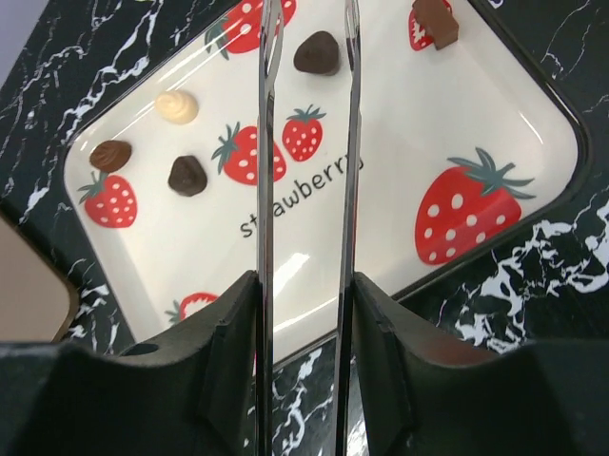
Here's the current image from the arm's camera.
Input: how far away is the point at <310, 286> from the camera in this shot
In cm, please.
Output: 27.4 centimetres.
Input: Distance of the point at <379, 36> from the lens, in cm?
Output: 27.4 centimetres.
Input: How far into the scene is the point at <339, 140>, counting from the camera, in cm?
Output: 27.8 centimetres.
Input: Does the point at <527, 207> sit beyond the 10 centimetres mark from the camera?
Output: Yes.
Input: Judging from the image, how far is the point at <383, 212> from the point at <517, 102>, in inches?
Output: 4.5 inches.
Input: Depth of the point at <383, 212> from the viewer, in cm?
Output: 26.5 centimetres.
